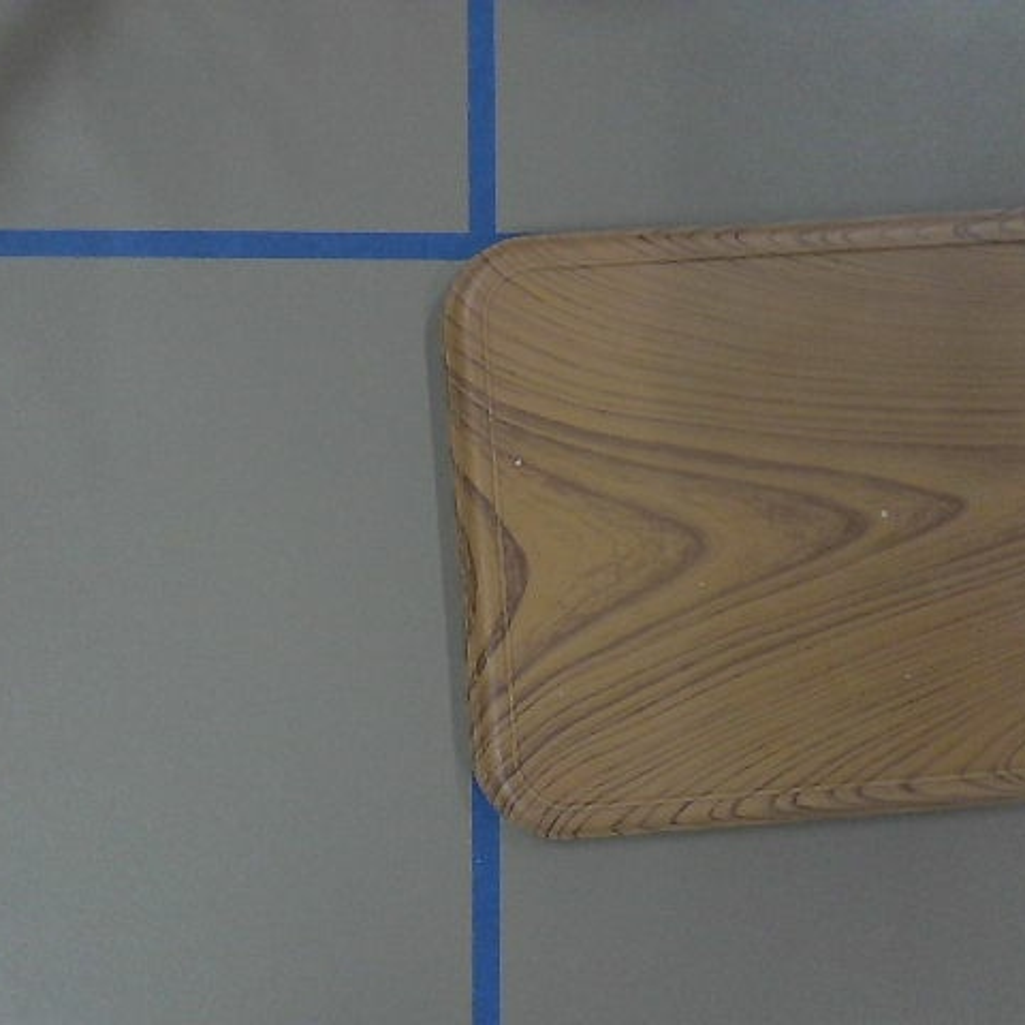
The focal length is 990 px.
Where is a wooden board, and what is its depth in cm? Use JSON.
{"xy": [763, 458], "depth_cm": 35.6}
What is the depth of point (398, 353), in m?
0.36
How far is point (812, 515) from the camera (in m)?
0.36
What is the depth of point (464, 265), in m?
0.36
